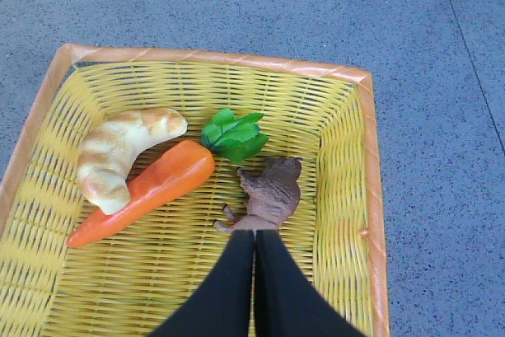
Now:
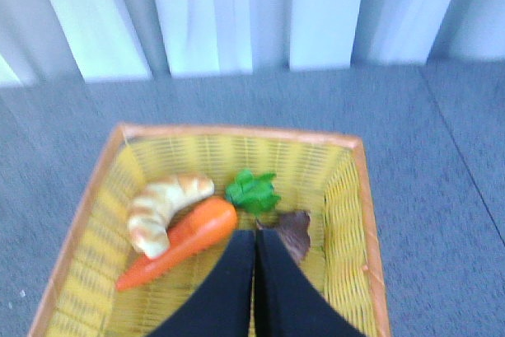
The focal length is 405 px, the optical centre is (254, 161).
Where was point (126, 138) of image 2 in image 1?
[74, 61]
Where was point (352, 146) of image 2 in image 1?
[358, 80]
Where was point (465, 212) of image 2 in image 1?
[481, 161]
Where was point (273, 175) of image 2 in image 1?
[260, 115]
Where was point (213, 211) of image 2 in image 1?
[185, 157]
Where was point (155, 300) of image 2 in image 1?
[116, 257]
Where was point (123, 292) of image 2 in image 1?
[76, 248]
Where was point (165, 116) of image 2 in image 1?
[129, 30]
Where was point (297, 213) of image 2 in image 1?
[287, 161]
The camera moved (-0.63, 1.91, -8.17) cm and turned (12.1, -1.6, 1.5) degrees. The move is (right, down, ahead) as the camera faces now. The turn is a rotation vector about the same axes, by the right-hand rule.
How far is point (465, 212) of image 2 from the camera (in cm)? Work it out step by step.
In image 1: (481, 161)
Lens distortion: small
Without the rotation = (481, 161) rotated by (-12.1, 1.6, -1.5) degrees = (502, 242)
Parallax in x = 502 - 465 = 37 px
Pixels from centre = 502 - 254 = 248 px
Depth = (focal length * move right - pixels from centre * move ahead) / parallax = (405 * (-0.63) - 248 * (-8.17)) / 37 = (-255.15 - (-2026.16)) / 37 = 1771.01 / 37 = 47.9 cm
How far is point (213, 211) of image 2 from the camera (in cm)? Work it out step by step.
In image 1: (185, 157)
Lens distortion: small
Without the rotation = (185, 157) rotated by (-12.1, 1.6, -1.5) degrees = (196, 245)
Parallax in y = 245 - 211 = 34 px
Pixels from centre = 245 - 161 = 84 px
Depth = (focal length * move down - pixels from centre * move ahead) / parallax = (405 * 1.91 - 84 * (-8.17)) / 34 = (773.55 - (-686.28)) / 34 = 1459.83 / 34 = 42.9 cm
